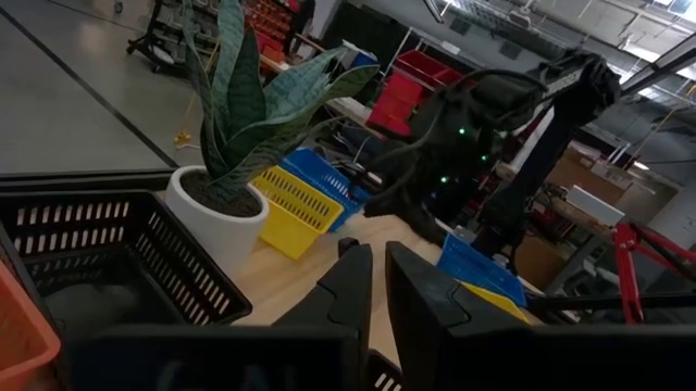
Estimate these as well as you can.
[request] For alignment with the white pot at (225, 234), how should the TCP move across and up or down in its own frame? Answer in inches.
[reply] 4.6 inches left; 2.9 inches down
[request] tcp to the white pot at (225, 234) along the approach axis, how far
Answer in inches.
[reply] 6.8 inches
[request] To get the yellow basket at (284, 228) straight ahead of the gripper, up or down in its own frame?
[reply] down
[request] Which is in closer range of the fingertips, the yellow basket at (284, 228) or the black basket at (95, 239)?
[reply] the black basket
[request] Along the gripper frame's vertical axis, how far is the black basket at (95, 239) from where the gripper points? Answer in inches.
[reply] 2.8 inches down
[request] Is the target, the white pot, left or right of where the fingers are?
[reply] left
